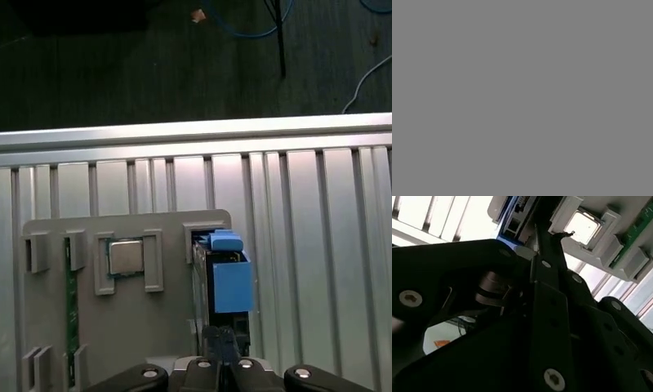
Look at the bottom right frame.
Distance between the point at (x=470, y=344) and the point at (x=418, y=292) please
In centimeters, please.

2.2

Tell me how far into the scene the point at (x=466, y=201) sits, measured from the camera. In centimeters, please.

30.9

The point at (x=474, y=212) — depth, in centimeters?

31.7

the depth at the point at (x=409, y=237), in centimeters?

34.6

